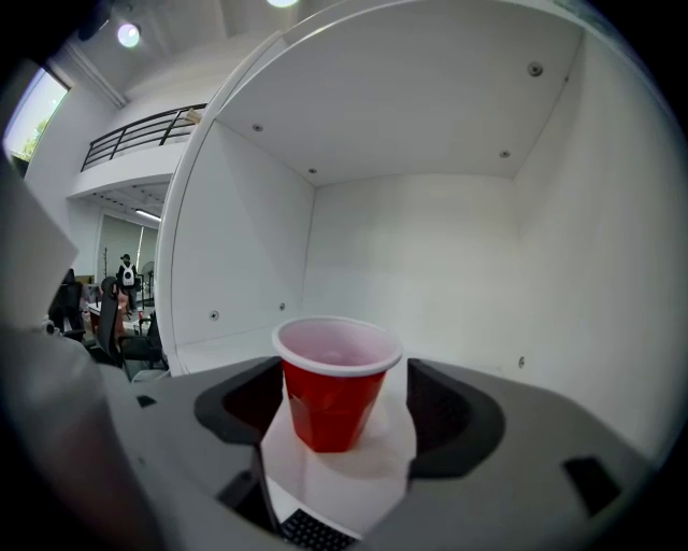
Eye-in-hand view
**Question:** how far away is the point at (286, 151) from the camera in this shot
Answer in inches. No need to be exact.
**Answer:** roughly 9 inches

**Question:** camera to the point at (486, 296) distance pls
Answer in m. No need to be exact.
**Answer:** roughly 0.20 metres

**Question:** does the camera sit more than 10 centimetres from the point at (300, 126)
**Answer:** yes

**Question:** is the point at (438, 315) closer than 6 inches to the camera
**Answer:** no

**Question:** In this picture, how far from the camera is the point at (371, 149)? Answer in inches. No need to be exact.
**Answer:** roughly 8 inches

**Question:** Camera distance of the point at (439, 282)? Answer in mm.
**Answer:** roughly 234 millimetres

